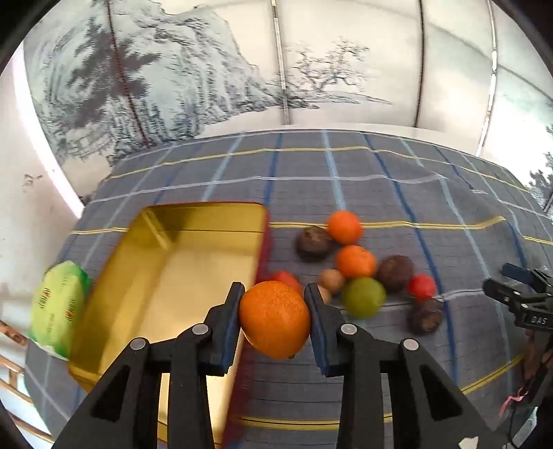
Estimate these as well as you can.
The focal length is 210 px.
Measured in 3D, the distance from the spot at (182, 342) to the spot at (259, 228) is 193 millimetres.
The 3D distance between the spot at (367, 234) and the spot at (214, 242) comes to 187 millimetres.
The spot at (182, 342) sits 66 millimetres from the camera.
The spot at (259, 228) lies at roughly 252 millimetres from the camera.
